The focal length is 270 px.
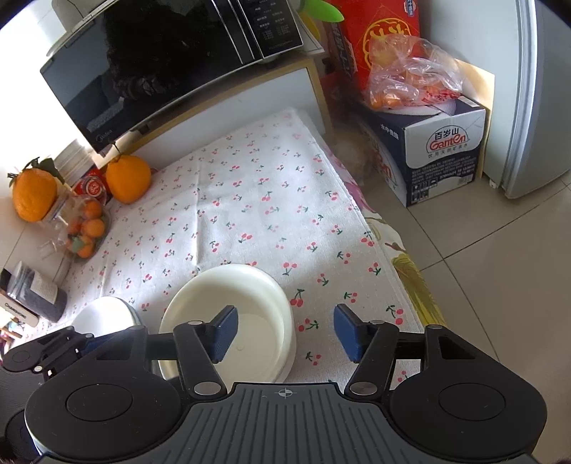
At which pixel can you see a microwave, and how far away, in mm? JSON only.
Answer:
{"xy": [171, 61], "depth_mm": 336}

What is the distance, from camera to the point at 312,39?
386 mm

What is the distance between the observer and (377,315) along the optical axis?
0.202 m

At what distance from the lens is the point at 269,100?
1.544 ft

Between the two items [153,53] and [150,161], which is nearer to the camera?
[153,53]

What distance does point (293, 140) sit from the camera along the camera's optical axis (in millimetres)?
385

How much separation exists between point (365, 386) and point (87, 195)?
55.1cm

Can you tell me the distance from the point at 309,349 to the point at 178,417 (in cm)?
17.2

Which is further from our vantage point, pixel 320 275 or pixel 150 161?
pixel 150 161

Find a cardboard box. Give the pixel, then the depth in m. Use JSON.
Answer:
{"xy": [443, 150], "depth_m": 0.497}

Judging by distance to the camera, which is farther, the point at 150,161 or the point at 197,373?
the point at 150,161

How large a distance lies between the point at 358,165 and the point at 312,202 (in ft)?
1.436

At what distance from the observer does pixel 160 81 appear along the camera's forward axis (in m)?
0.355

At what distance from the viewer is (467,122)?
0.445 metres

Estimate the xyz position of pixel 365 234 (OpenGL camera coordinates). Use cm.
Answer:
(7.6, 1.1, -24.6)

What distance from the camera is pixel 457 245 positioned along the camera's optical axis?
521 mm

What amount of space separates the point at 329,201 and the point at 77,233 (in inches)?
17.61

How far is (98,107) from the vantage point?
1.124ft

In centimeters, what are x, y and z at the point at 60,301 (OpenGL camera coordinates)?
(-41.1, -10.1, -34.7)
